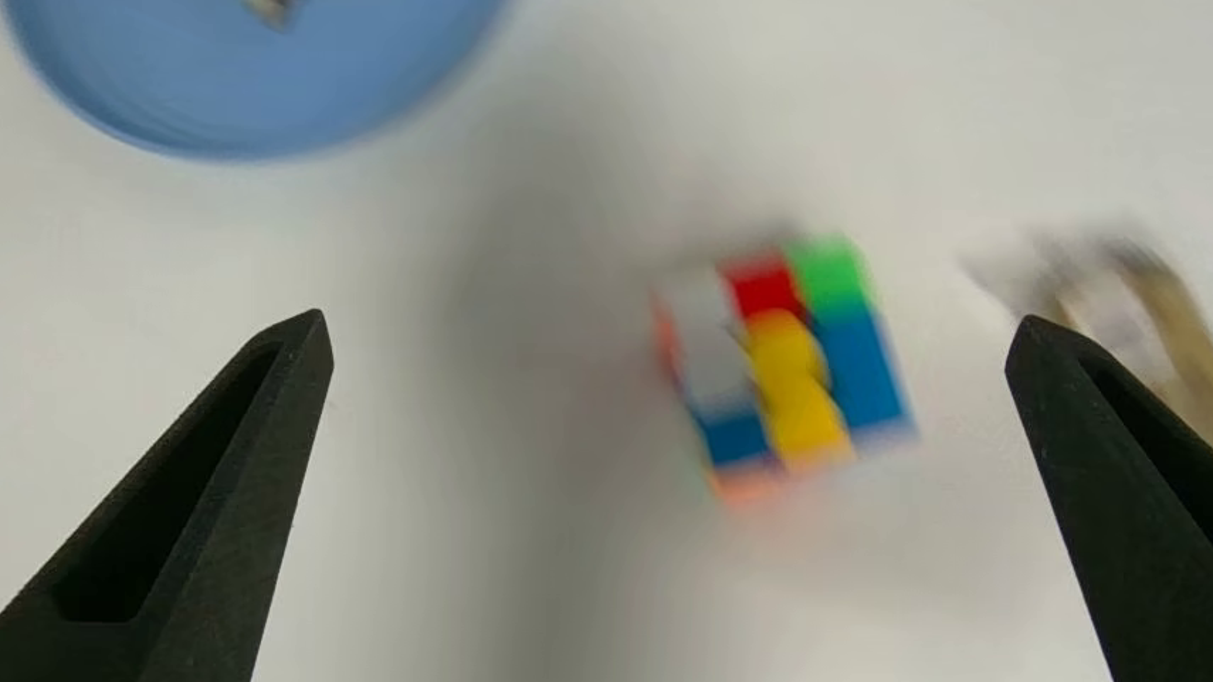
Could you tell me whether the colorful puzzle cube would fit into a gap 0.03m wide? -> No.
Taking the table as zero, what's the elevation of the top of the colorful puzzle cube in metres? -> 0.058m.
